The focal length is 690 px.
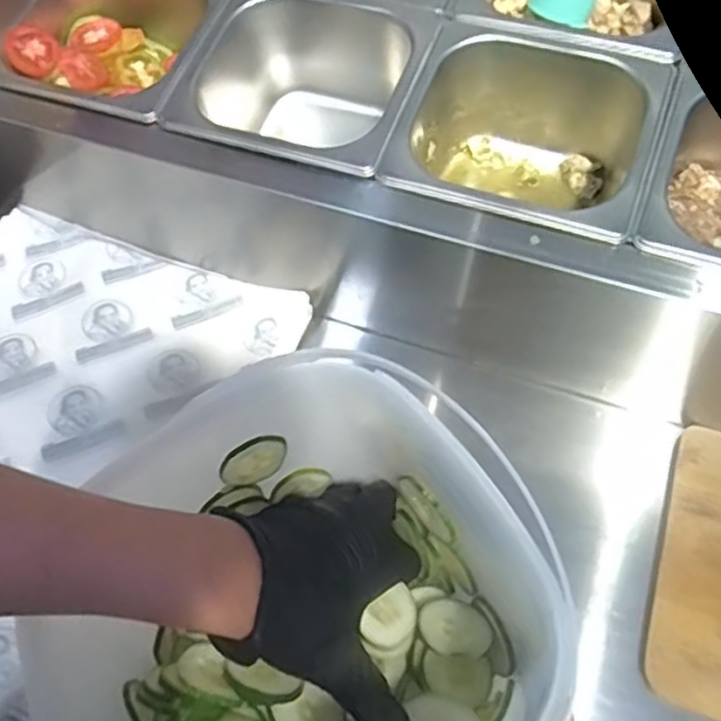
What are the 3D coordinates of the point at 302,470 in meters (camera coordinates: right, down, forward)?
(-0.037, 0.071, 0.448)

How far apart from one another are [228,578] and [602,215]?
0.334 meters

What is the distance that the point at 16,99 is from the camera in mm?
557

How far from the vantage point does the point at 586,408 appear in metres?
0.548

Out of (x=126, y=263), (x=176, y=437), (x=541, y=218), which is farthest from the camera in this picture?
(x=126, y=263)

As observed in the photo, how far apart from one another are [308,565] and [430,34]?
0.402 m

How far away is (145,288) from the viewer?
61.0 centimetres

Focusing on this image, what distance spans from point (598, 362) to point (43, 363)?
1.475 feet

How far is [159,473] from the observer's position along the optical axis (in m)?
0.376

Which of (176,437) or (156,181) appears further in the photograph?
(156,181)

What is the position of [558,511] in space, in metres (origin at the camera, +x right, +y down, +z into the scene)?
(0.155, 0.118, 0.541)

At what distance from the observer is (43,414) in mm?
542

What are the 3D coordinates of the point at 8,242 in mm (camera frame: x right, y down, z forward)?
(-321, -108, 629)

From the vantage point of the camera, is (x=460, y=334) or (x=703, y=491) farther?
(x=460, y=334)

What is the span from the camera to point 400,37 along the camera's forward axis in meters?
0.544

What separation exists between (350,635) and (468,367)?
279 mm

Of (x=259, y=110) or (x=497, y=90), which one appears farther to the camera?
(x=259, y=110)

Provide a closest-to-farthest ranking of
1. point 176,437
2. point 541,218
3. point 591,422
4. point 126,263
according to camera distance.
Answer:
point 176,437
point 541,218
point 591,422
point 126,263

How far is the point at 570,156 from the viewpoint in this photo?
584 millimetres

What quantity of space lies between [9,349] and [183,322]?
14.6 cm

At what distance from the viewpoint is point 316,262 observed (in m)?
0.600

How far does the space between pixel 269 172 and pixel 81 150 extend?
10.96 inches

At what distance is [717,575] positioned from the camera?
1.535ft
